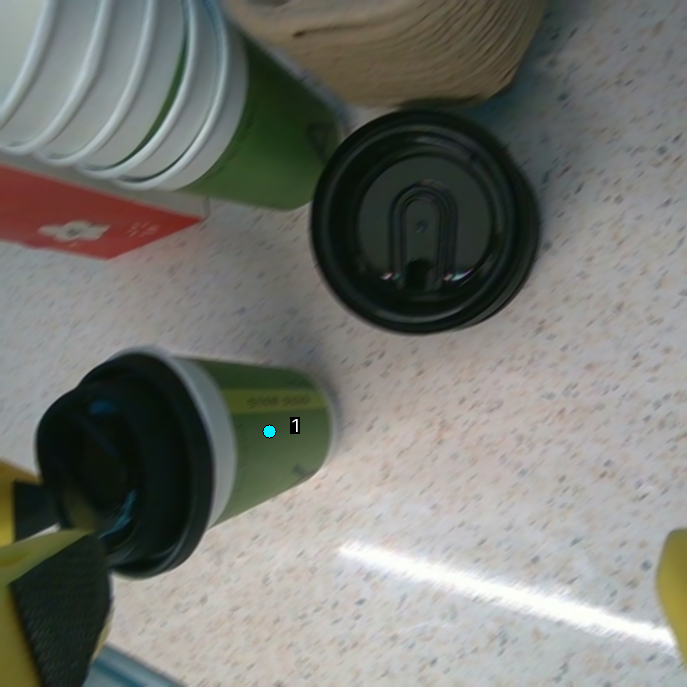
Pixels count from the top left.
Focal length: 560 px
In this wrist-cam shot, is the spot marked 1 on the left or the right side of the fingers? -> left
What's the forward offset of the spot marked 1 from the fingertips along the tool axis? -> 0.140 metres
